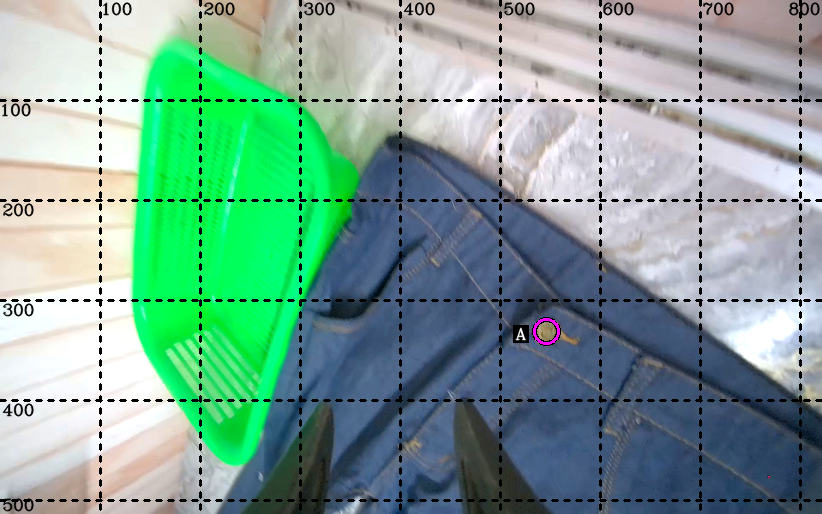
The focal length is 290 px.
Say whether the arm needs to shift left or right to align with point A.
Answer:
right
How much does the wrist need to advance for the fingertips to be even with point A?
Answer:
10.9 centimetres
